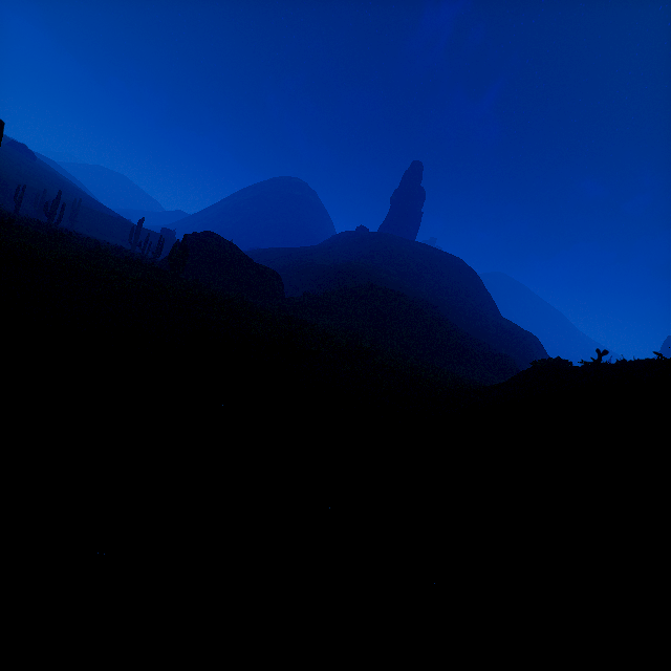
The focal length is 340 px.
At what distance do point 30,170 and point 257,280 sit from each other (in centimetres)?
6738

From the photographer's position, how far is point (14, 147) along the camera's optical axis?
75.1 meters

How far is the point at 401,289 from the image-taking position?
5184 centimetres

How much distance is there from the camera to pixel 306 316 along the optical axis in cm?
2922

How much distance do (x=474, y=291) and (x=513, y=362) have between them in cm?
3343

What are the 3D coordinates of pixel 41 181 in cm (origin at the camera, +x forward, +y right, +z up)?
(6294, -5517, 2881)

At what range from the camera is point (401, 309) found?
124ft

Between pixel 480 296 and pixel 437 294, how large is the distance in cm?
1561

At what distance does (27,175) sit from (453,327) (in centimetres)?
7864

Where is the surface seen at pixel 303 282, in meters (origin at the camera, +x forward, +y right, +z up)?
(53.44, -5.09, 8.43)

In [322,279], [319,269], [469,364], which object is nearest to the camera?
[469,364]

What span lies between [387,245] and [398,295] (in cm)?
3769

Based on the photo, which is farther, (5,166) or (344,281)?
(5,166)

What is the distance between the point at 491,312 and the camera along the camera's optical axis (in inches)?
2677

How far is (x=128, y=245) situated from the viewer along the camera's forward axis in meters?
61.9

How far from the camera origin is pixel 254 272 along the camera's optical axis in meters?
31.7

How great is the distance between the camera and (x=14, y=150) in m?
71.7

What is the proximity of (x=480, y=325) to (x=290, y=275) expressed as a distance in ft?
112

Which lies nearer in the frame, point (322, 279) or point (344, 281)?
point (344, 281)

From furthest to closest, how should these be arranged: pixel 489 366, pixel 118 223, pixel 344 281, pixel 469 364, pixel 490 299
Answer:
pixel 490 299 → pixel 118 223 → pixel 344 281 → pixel 489 366 → pixel 469 364

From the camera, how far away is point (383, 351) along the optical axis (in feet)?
77.0

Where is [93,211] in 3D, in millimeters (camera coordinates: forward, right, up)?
(61625, -44389, 22821)
